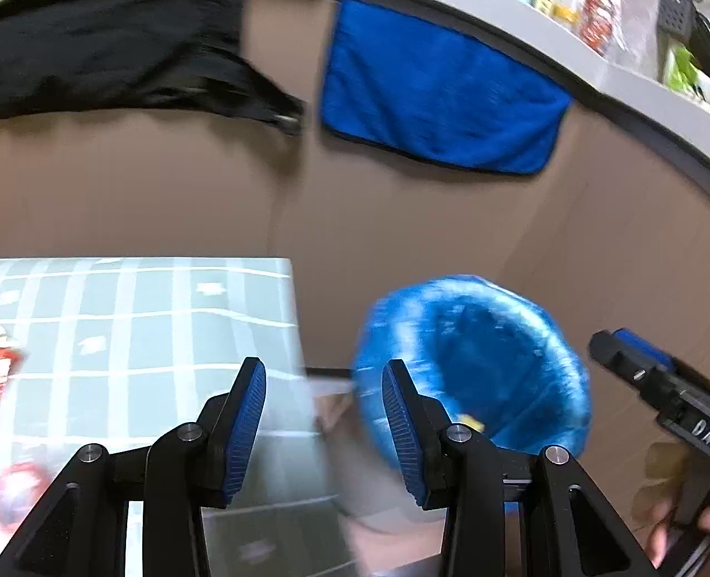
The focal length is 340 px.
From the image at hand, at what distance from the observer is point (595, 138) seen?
14.82 inches

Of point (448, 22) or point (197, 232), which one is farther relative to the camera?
point (197, 232)

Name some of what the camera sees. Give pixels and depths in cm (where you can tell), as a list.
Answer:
- black rack (682, 23)
- blue towel (438, 89): 34.3 cm
- black cloth (86, 56): 23.0 cm

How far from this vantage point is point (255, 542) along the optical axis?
0.145 m

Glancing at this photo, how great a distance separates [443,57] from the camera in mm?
318

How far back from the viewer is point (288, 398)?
0.235 metres

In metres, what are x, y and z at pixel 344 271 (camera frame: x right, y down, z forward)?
(-0.015, -0.027, 0.532)

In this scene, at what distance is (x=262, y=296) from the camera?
0.283 m

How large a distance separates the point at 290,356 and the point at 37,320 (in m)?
0.211

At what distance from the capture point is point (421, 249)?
526 millimetres

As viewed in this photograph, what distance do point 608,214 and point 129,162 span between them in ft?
2.110

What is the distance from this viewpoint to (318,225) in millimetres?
468

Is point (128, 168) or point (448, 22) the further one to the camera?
point (128, 168)

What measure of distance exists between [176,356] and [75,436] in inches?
3.64

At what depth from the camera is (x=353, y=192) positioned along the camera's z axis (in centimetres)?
44.0

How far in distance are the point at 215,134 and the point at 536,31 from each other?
419mm

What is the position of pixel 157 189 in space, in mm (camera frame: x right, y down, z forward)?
(-260, -130, 386)
